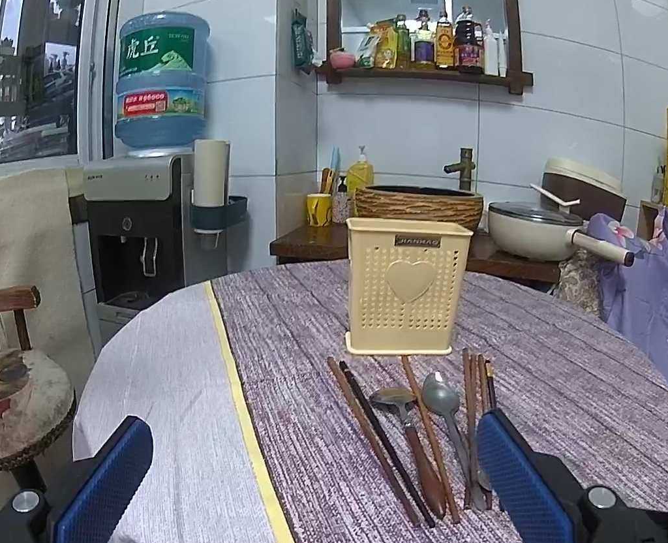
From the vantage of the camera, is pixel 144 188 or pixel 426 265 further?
pixel 144 188

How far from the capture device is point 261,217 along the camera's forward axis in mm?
1164

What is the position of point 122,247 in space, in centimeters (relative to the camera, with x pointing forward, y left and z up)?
(101.7, 59.3, 7.8)

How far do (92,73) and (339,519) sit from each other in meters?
1.294

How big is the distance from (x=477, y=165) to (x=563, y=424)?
46.57 inches

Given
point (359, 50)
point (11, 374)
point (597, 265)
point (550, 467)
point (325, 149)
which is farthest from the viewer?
point (325, 149)

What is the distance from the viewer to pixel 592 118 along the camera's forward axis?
118.6 cm

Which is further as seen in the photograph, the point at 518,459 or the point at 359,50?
the point at 359,50

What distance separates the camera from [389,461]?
0.980 ft

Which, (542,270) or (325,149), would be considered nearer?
(542,270)

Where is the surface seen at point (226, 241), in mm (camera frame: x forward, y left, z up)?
(1209, 331, 97)

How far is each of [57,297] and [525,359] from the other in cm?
109.0

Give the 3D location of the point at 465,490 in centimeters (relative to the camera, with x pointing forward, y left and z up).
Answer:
(26.2, -10.3, -16.5)

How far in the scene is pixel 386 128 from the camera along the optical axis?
1.395m

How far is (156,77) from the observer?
2.863 ft

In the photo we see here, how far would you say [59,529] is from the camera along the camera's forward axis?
0.052 m

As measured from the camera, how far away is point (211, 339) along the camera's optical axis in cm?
50.0

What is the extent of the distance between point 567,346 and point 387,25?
1212 millimetres

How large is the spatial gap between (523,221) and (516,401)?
26.69 inches

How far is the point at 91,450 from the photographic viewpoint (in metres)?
0.278

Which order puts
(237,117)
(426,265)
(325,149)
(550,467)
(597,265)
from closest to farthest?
(550,467), (426,265), (597,265), (237,117), (325,149)

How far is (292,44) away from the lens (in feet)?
3.649

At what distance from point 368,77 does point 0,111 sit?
1.214 metres
